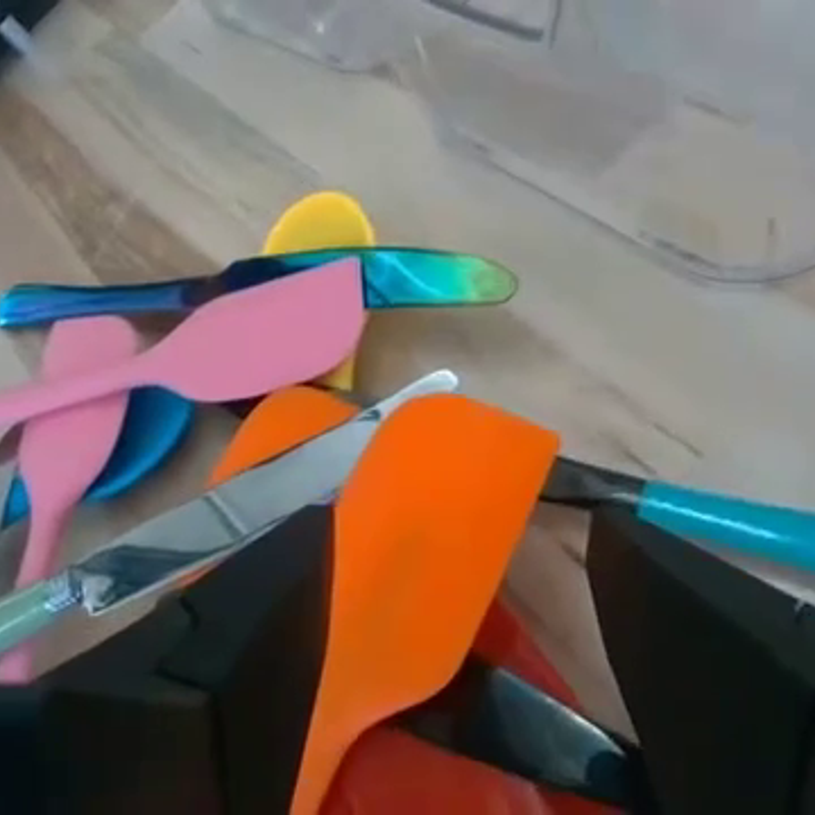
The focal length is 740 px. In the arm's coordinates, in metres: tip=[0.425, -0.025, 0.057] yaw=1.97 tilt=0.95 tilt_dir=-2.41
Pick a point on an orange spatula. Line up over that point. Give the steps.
Orange spatula: at (429, 544)
Where the gripper would land: (572, 633)
Offset right in the image ≈ -0.018 m
Offset up in the image ≈ 0.011 m
Image right, in the arm's axes = (cos(yaw), sin(yaw)) = (cos(1.97), sin(1.97)) = (-0.389, 0.921)
Image up, in the arm's axes = (-sin(yaw), cos(yaw)) = (-0.921, -0.389)
Move = offset right · image right + offset up · image up = -0.018 · (-0.389, 0.921) + 0.011 · (-0.921, -0.389) = (-0.003, -0.021) m
Target = tip + move = (0.425, -0.025) + (-0.003, -0.021) = (0.422, -0.046) m
Length of the move = √((-0.003)² + (-0.021)²) = 0.021 m
Lined up already (within 0.02 m)? 0.021 ≥ 0.02, so no
